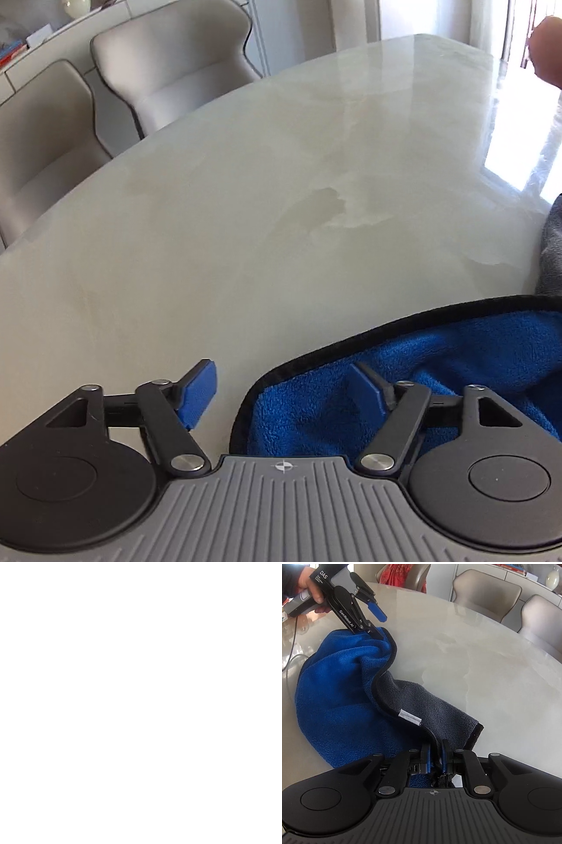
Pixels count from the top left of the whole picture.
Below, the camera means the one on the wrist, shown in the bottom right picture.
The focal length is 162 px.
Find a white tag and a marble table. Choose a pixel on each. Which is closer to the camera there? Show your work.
White tag: at (410, 717), depth ~ 14.0 cm
Marble table: at (509, 684), depth ~ 25.3 cm
Comparison: 14.0 < 25.3
Answer: white tag
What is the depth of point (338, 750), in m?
0.128
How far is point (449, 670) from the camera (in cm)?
25.1
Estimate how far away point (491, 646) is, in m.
0.321
